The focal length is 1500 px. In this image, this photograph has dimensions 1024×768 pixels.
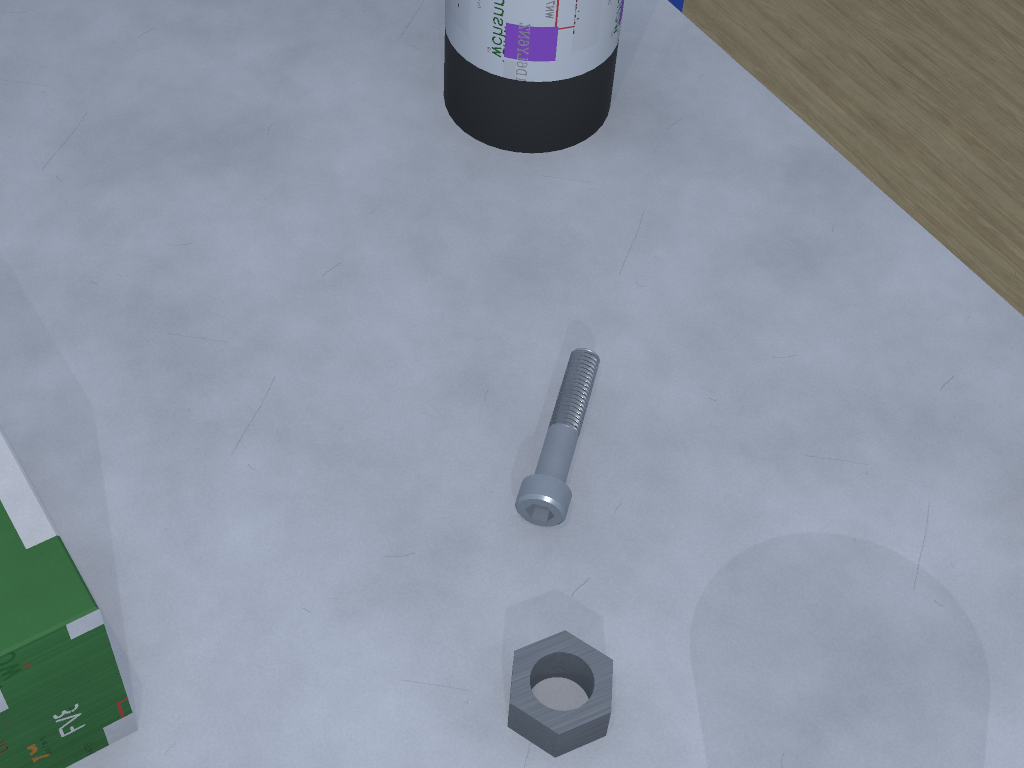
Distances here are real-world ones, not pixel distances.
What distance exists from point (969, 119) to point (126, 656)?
187.5cm

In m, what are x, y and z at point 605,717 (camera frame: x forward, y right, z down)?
(0.472, 0.029, 0.105)

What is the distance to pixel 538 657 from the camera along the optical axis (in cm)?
48.2

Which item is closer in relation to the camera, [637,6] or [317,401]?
[317,401]

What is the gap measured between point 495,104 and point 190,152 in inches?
5.26

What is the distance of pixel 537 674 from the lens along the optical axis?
0.49 metres

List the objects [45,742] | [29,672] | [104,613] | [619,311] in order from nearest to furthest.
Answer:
[29,672] < [45,742] < [104,613] < [619,311]

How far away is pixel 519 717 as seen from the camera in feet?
1.55

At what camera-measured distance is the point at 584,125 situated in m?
0.66

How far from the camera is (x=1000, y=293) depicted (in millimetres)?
1921

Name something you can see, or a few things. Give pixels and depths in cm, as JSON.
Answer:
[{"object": "bolt", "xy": [559, 445], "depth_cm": 53.8}]

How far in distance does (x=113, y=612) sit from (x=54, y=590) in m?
0.09

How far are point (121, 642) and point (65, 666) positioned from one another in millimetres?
68

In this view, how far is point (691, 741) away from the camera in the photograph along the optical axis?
0.48 m

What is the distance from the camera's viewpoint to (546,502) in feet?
1.71

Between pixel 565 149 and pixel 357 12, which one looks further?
pixel 357 12

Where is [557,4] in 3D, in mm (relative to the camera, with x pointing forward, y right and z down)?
(596, 18, -151)

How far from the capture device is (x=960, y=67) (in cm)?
220.7
